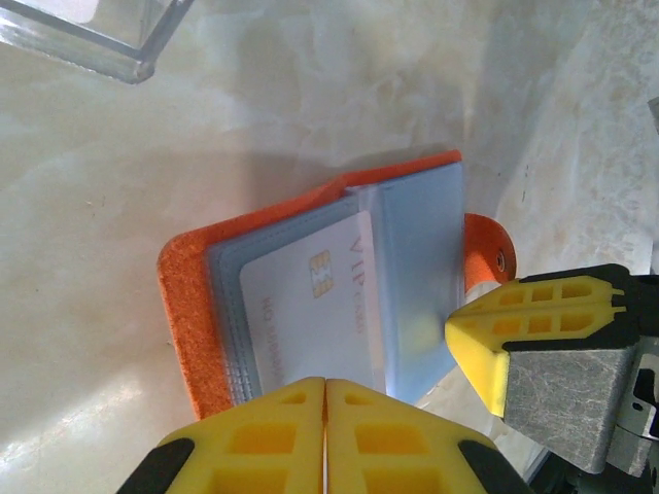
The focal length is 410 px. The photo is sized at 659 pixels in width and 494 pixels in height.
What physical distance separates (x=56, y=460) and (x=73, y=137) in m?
0.075

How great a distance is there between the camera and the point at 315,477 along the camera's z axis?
55 mm

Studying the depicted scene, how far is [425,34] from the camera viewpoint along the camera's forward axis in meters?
0.156

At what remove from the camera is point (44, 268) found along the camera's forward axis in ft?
0.288

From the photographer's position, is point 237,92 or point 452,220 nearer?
point 237,92

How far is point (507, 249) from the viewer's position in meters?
0.185

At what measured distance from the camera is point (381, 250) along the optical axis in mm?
134

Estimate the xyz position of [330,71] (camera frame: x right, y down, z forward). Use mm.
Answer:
(2, -57, 129)

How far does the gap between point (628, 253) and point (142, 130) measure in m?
0.462

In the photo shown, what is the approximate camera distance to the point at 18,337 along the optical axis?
0.086m

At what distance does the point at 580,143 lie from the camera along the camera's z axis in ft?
0.898

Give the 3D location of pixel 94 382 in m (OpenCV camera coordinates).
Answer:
(-0.056, 0.032, 0.098)

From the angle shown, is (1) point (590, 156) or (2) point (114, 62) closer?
(2) point (114, 62)

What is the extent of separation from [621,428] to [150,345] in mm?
152

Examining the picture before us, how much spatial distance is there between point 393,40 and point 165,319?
12.2 cm

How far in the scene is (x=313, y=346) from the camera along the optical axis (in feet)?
0.367

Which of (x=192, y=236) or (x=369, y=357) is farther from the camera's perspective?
(x=369, y=357)
